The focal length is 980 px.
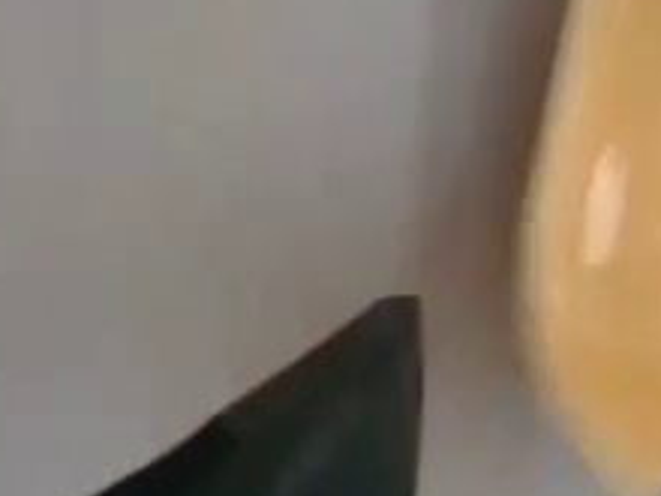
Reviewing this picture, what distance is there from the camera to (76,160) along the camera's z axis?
0.213m

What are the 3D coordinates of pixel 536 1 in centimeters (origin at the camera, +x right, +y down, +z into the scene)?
(4.5, -5.4, 20.8)

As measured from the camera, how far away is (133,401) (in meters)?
0.213

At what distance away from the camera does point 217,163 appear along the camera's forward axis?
8.34 inches

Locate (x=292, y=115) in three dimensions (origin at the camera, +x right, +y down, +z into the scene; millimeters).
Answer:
(-7, -28, 211)

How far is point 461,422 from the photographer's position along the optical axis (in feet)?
0.689

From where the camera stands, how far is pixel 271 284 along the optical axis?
0.695 feet

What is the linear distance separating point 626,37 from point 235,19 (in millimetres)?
85

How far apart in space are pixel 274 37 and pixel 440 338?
7.3 centimetres

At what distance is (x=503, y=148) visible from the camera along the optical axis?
0.685 ft

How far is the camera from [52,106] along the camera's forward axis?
0.213 meters

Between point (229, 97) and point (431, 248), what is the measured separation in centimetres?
5.3

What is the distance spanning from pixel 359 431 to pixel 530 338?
13.6 cm

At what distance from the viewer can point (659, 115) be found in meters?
0.207

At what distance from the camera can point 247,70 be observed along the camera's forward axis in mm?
211

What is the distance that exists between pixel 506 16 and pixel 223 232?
0.076 meters

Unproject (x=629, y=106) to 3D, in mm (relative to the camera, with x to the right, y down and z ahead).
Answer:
(66, -31, 207)

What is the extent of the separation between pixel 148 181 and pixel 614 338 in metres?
0.104
